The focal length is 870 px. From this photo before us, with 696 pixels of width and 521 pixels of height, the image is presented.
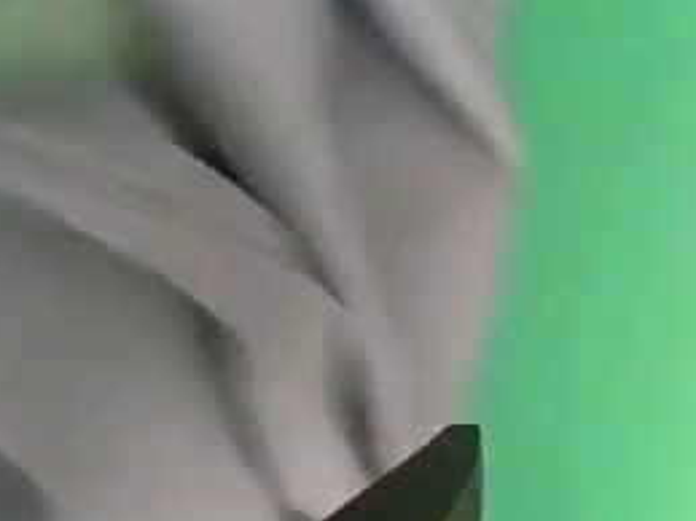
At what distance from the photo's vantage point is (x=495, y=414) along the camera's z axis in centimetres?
21.1

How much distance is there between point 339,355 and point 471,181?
50 mm

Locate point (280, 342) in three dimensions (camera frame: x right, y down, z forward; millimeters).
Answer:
(-14, 19, 200)

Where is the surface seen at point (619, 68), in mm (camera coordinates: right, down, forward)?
(64, -46, 202)

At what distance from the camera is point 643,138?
206mm

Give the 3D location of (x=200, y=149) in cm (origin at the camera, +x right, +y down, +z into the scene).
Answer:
(-2.9, -2.3, 19.0)

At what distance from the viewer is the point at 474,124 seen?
0.198 meters

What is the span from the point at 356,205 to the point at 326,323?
0.028m

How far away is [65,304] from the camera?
19.1 cm

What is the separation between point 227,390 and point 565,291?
3.27 inches

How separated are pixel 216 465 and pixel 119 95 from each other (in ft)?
0.270

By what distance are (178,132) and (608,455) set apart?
13.1cm

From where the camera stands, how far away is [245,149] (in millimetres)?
191

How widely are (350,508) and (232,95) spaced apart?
0.126 m

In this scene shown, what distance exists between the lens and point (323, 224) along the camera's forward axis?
0.197 m

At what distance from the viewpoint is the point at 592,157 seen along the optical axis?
0.204m

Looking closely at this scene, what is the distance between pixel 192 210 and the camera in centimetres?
19.2

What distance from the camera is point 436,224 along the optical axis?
20.1 cm
